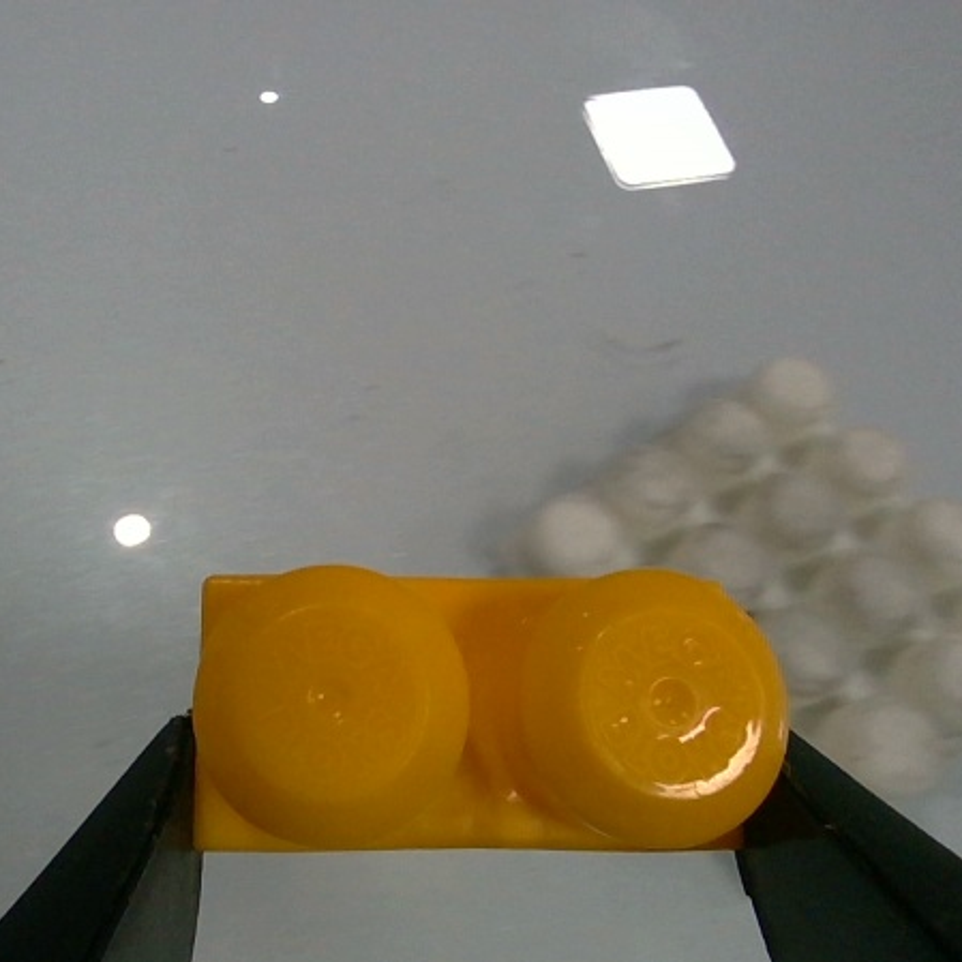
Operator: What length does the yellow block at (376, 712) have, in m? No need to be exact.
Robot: 0.06 metres
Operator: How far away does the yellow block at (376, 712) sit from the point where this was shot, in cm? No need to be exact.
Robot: 8 centimetres
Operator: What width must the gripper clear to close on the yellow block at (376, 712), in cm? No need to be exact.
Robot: 3 centimetres
